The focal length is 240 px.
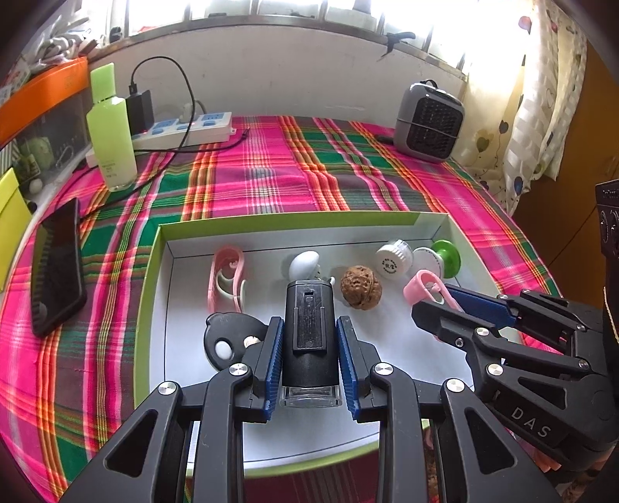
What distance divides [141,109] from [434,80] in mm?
667

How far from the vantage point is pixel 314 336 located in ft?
0.347

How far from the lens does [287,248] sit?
7.19 inches

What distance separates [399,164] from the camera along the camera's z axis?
324 millimetres

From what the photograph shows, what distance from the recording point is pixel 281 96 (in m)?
0.426

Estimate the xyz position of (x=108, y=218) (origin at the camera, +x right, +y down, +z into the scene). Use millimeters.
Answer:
(-209, -46, 180)

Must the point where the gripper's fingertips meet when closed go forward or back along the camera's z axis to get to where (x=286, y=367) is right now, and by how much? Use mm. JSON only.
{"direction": "back", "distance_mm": 29}

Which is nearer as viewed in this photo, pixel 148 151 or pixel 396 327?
pixel 396 327

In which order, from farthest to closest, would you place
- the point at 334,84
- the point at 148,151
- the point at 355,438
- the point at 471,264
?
1. the point at 334,84
2. the point at 148,151
3. the point at 471,264
4. the point at 355,438

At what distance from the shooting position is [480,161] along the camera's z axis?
0.527m

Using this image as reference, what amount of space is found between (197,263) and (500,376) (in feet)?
0.627

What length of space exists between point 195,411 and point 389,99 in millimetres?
658

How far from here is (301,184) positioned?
241 millimetres

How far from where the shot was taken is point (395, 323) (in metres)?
0.157

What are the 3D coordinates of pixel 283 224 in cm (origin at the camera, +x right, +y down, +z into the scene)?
(-1.8, -2.7, 16.4)

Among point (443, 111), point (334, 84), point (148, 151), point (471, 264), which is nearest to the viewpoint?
point (471, 264)

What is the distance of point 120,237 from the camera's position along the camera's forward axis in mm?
168

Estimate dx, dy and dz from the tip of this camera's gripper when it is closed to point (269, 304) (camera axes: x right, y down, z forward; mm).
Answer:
(-26, -8, 23)

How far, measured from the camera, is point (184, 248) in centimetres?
15.7

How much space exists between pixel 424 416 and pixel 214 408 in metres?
0.069

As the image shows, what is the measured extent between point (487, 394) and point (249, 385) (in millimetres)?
92

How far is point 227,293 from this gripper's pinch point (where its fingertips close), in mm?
53

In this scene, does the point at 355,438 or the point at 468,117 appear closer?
the point at 355,438

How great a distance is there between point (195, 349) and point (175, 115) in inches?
19.79

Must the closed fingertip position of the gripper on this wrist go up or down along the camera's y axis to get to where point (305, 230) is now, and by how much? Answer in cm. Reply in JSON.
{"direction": "up", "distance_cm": 5.8}

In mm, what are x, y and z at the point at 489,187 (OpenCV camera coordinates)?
(537, -224, 532)

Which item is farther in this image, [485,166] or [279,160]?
[485,166]
